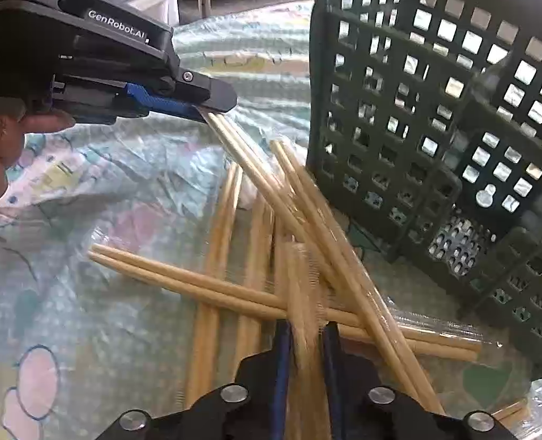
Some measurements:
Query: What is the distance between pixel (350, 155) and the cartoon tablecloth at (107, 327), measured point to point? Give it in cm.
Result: 14.0 centimeters
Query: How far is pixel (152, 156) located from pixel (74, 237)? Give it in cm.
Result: 7.3 centimeters
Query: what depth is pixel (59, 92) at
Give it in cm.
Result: 13.9 centimeters
